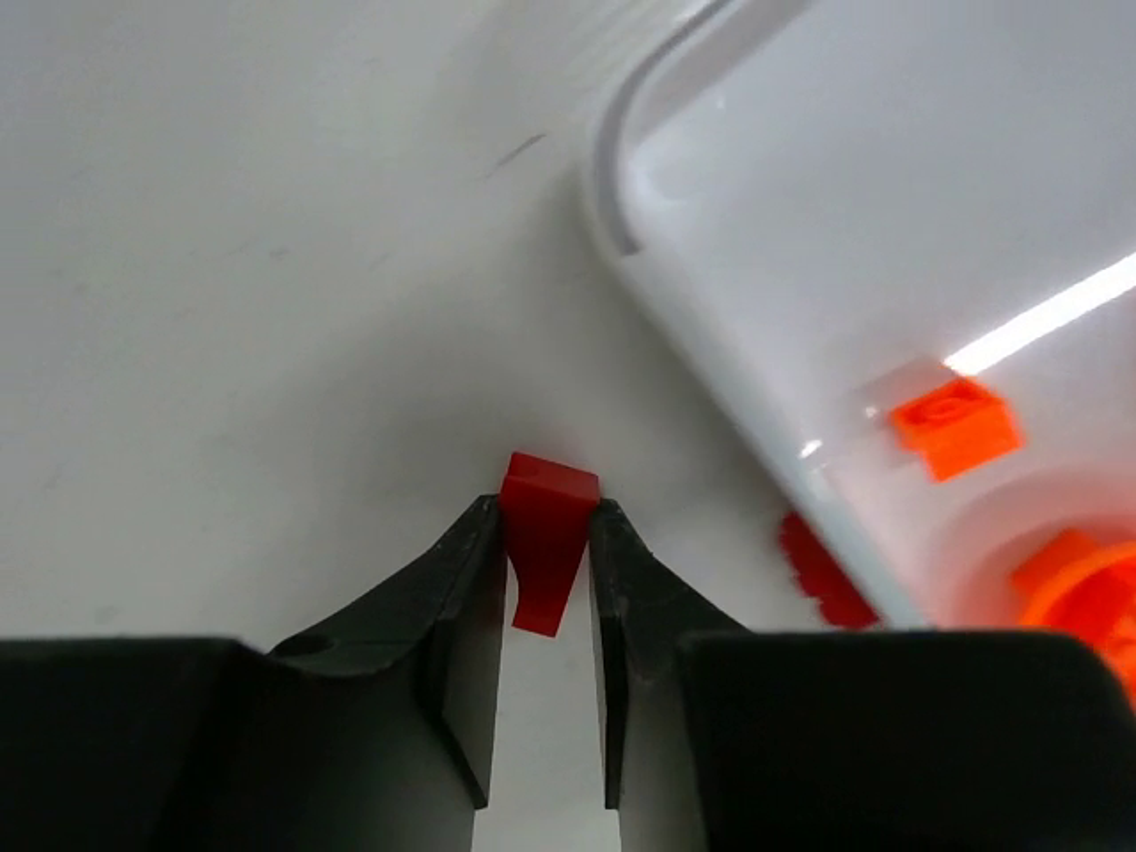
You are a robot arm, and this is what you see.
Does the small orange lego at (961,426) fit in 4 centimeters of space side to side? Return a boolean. True
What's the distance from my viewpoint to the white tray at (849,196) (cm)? Roughly 12.2 centimeters.
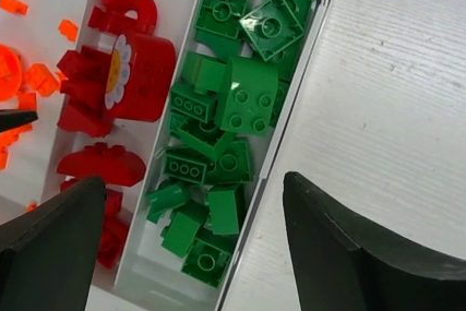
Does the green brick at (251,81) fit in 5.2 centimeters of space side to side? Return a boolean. True
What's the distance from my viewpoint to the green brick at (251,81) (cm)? Roughly 27.2 centimeters.
